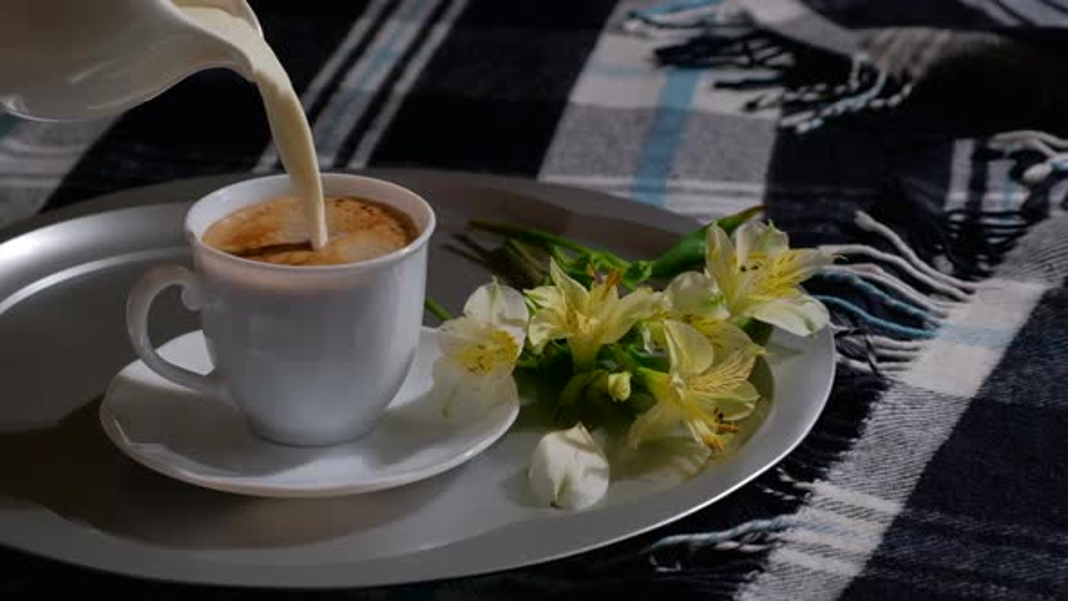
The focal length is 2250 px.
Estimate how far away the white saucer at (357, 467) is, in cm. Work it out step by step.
Endpoints: (99, 415), (518, 409)
Real span: about 14.7 cm
Span in pixels = sqrt((518 - 99)^2 + (415 - 409)^2) = 419 px
Distance from the camera = focal length * real span / span in pixels = 2250 * 14.7 / 419 = 78.9 cm
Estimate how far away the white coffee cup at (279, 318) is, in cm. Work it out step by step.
Endpoints: (126, 309), (424, 309)
Real span: about 10.3 cm
Span in pixels = 424 - 126 = 298 px
Distance from the camera = focal length * real span / span in pixels = 2250 * 10.3 / 298 = 77.8 cm
